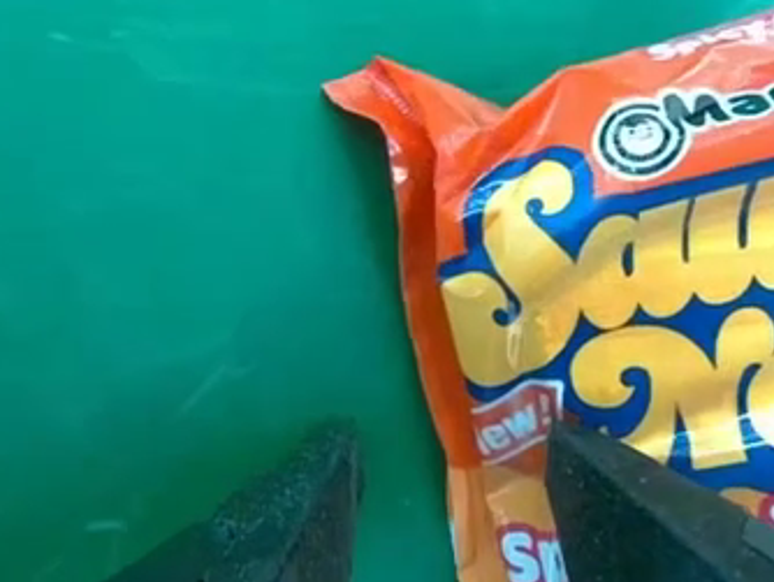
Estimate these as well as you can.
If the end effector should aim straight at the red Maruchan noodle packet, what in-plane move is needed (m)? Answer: right by 0.040 / up by 0.028
